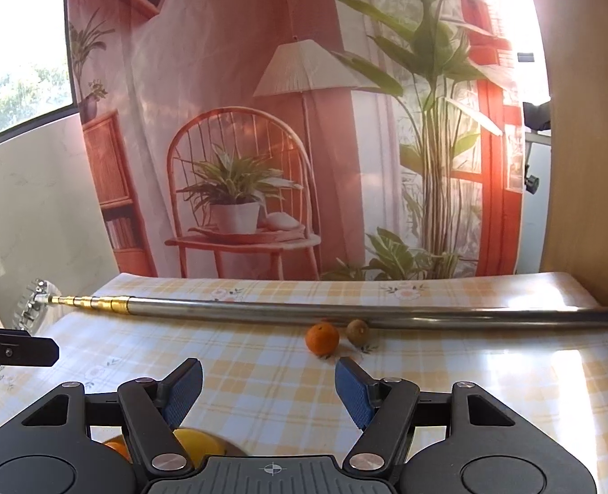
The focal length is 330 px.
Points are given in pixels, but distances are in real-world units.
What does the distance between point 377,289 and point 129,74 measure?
0.870m

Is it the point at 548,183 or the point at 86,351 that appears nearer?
the point at 86,351

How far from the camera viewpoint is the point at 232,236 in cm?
89.8

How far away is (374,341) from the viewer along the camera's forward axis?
0.378 m

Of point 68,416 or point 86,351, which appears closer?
point 68,416

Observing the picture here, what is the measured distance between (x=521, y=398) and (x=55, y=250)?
4.972 ft

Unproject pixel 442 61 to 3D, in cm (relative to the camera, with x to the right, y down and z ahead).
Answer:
(30.0, -39.8, 59.3)

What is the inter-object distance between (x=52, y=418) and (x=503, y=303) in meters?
0.499

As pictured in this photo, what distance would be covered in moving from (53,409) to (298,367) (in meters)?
0.308

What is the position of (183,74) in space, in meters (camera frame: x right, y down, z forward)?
(-0.294, -0.454, 0.747)

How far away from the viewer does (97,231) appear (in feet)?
3.930

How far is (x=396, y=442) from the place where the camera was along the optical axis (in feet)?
0.199

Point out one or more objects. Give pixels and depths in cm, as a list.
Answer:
- small round mandarin [321, 337]: 35.7 cm
- fuzzy brown kiwi fruit [357, 330]: 36.7 cm

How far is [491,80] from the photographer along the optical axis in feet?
1.892

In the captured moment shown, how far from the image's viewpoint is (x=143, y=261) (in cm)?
101.2

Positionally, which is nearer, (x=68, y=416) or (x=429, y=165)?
(x=68, y=416)

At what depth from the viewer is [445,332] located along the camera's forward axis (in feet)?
1.221

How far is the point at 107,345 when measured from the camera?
412 mm
